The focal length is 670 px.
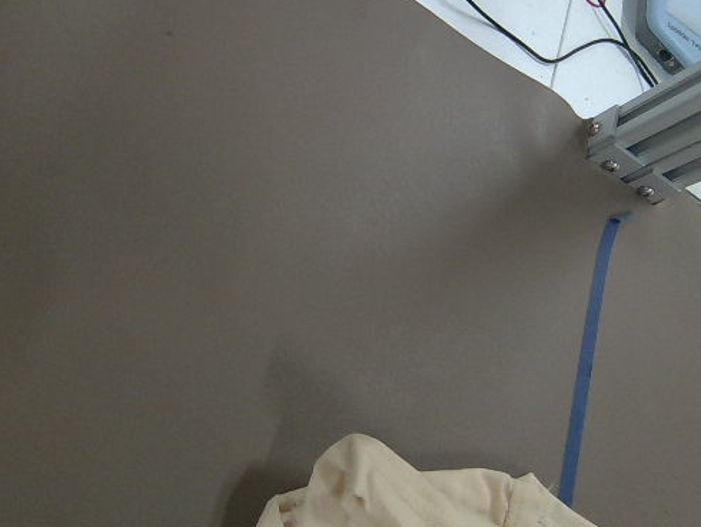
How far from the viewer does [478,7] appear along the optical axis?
581 millimetres

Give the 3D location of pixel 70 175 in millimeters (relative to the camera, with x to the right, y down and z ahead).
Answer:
(-114, -36, 270)

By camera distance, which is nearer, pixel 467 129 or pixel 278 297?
pixel 278 297

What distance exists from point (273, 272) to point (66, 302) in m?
0.09

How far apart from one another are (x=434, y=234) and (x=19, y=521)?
0.733ft

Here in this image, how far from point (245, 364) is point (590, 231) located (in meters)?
0.24

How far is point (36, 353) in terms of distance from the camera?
247 mm

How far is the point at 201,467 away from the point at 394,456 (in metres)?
0.09

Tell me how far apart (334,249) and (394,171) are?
0.199 ft

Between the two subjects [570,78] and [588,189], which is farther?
[570,78]

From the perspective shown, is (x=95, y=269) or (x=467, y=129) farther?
(x=467, y=129)

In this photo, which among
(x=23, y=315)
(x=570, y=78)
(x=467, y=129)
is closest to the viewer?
(x=23, y=315)

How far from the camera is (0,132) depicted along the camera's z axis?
0.26 meters

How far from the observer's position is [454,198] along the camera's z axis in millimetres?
364

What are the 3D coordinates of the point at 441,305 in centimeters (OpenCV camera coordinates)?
(4.6, 2.1, 34.0)

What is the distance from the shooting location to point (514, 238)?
1.238 ft

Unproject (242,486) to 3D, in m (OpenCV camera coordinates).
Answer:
(-0.043, 0.089, 0.270)

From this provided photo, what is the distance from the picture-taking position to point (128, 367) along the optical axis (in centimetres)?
26.1

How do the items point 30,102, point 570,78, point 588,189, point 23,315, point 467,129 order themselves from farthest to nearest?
point 570,78, point 588,189, point 467,129, point 30,102, point 23,315

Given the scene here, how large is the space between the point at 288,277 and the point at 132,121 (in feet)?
0.32

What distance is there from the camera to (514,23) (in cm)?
59.9

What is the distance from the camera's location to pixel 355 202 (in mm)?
333

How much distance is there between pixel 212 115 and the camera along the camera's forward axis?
12.14 inches
